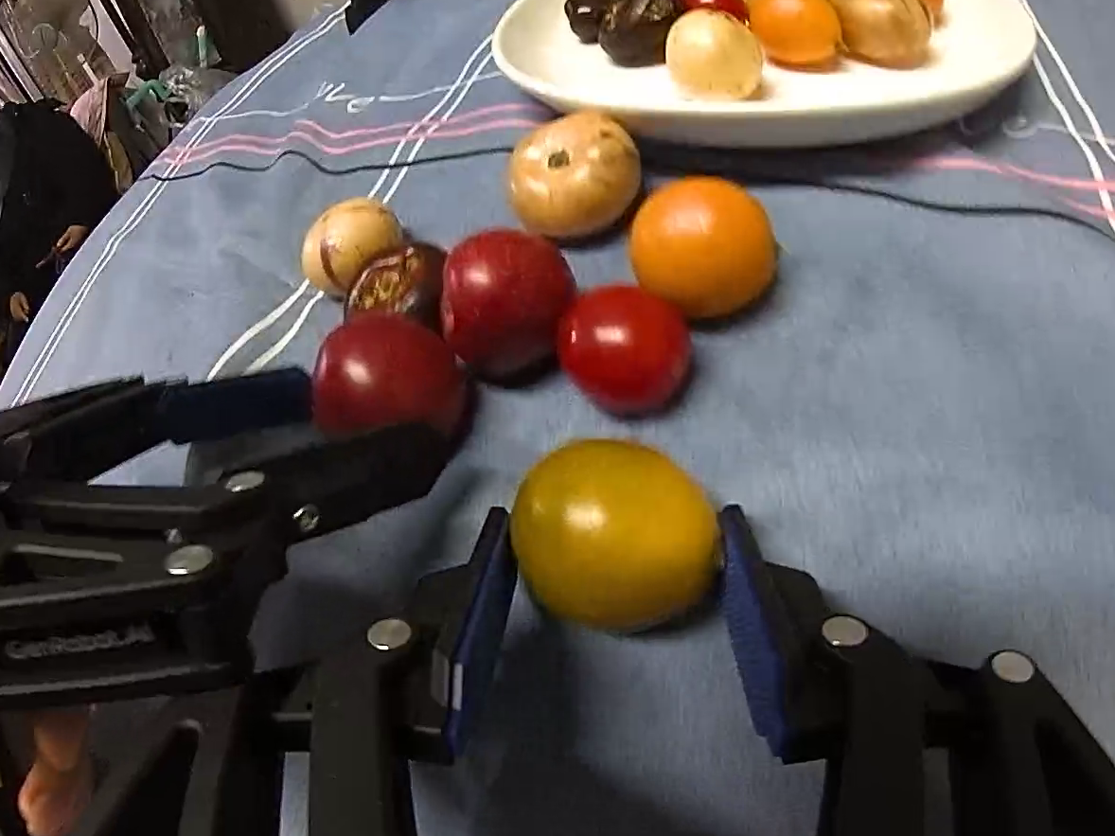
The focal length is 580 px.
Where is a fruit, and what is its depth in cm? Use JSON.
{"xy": [611, 532], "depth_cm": 10.0}
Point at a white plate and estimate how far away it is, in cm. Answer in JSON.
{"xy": [984, 41], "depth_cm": 19.1}
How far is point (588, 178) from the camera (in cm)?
17.3
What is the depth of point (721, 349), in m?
0.152
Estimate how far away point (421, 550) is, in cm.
13.7
